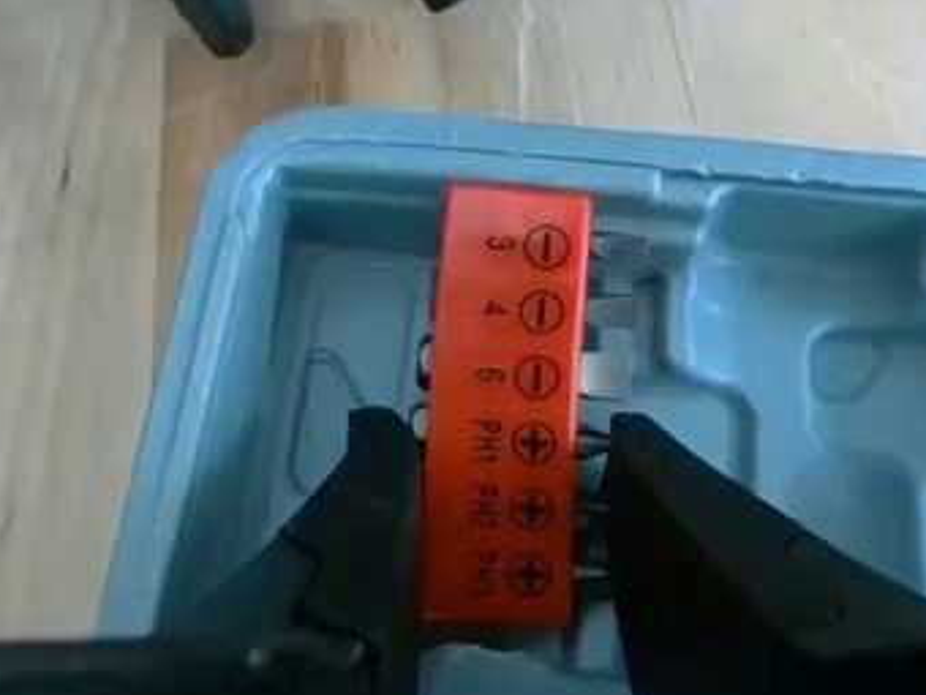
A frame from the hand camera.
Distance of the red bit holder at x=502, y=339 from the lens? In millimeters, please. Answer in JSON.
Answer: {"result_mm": 106}
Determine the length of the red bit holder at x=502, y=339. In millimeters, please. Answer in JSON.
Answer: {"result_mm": 53}
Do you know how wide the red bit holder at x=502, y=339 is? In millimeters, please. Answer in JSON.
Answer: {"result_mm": 18}
